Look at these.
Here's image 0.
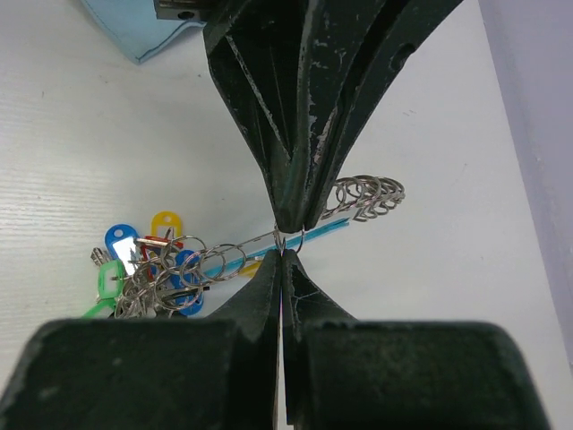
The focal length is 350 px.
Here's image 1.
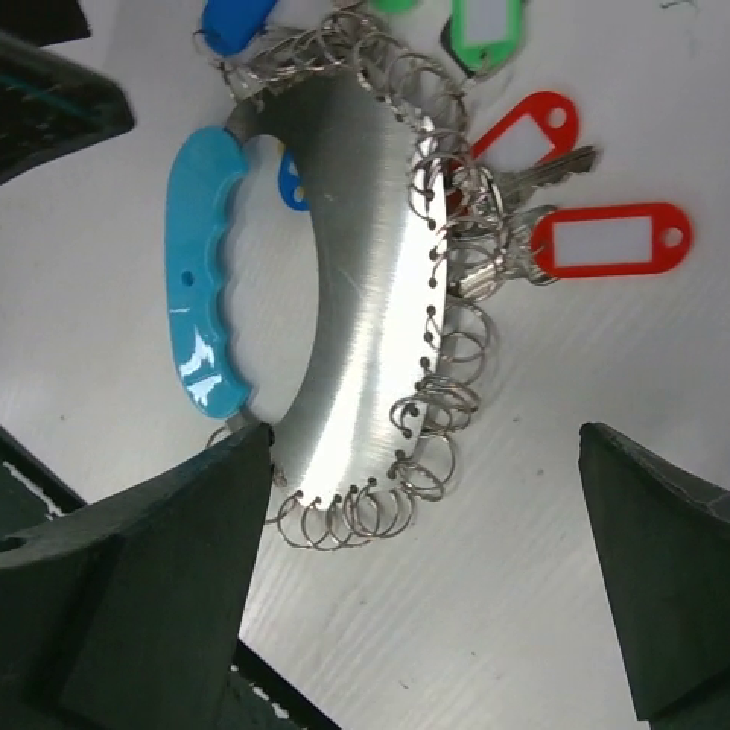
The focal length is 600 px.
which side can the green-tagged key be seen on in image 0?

left

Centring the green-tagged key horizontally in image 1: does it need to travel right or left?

left

